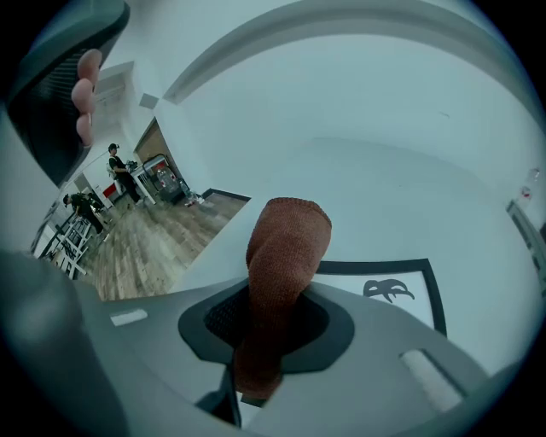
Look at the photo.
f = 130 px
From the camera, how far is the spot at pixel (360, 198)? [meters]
about 0.215 m

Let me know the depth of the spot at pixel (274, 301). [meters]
about 0.070 m

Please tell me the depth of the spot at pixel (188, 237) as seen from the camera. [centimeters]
about 123.3 cm

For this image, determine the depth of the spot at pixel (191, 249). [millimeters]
about 1109 mm

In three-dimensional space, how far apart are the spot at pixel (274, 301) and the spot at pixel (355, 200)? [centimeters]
about 22.4 cm

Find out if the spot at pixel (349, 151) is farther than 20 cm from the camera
yes

